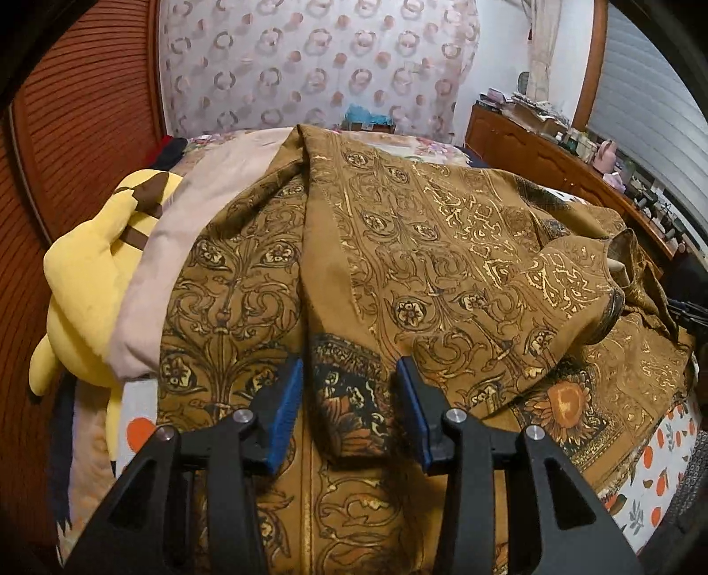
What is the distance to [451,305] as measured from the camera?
5.50 inches

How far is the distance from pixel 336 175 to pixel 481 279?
0.407 ft

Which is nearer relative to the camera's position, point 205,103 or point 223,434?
point 223,434

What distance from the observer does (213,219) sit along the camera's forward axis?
0.144 m

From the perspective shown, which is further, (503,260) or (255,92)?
(255,92)

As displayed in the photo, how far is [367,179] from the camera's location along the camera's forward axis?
202 mm

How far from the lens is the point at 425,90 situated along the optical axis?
157.3cm

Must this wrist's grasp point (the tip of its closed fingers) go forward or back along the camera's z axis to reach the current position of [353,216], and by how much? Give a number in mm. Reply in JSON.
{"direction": "forward", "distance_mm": 37}

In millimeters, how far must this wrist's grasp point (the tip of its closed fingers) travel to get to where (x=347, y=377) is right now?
29

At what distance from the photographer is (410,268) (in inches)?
6.01

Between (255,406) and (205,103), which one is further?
(205,103)

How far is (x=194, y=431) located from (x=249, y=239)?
11.9 cm

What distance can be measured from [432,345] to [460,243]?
9.4 centimetres

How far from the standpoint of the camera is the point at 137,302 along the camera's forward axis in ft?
0.402

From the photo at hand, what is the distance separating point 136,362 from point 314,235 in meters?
0.122

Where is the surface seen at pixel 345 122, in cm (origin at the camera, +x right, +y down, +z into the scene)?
(-4.6, -123.8, 168.3)

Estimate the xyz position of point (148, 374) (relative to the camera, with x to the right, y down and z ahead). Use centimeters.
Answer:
(-11.0, 4.3, 11.1)

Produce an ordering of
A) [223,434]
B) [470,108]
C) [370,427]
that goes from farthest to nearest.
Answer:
[470,108]
[370,427]
[223,434]

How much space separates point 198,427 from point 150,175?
46.3cm

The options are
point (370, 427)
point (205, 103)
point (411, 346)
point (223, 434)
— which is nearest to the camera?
point (223, 434)

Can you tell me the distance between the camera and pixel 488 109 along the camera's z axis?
1.588m

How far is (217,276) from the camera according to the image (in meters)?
0.133

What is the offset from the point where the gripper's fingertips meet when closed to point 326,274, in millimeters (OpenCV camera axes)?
(-12, -44, 0)

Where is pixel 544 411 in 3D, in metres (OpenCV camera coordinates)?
(0.104, 0.063, 0.110)

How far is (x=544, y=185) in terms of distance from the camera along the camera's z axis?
4.172ft

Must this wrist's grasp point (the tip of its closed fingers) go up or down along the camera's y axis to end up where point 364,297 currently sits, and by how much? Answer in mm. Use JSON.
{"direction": "up", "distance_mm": 33}

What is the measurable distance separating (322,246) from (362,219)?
41 millimetres
